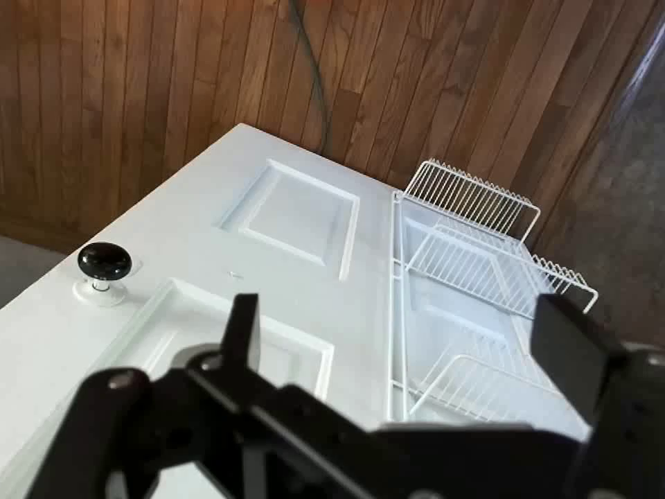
- distance camera to point <499, 135> (inches): 47.6
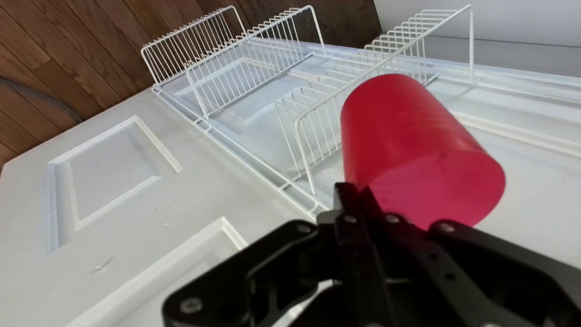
- distance camera to point <411, 119> (inches): 6.5
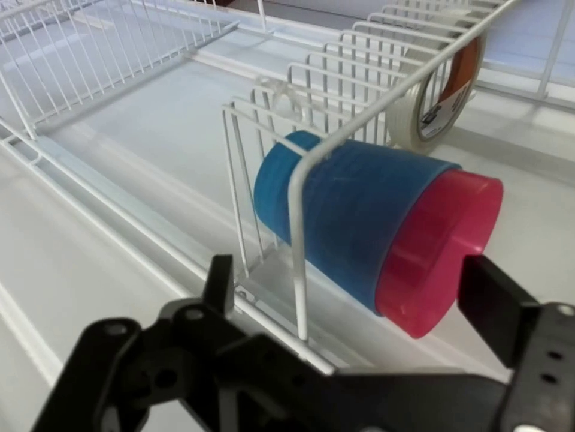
- distance camera to point <245, 316> (inches): 10.2
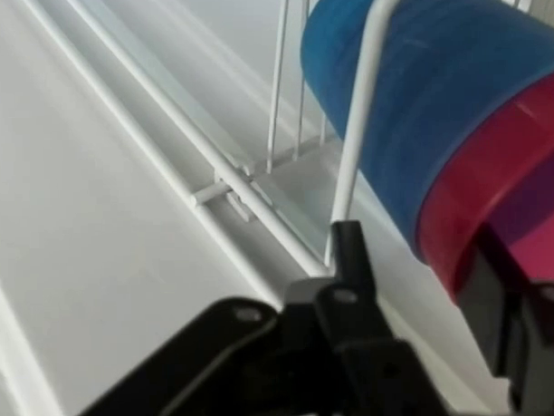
- distance camera to point <114, 349> (inches): 9.0
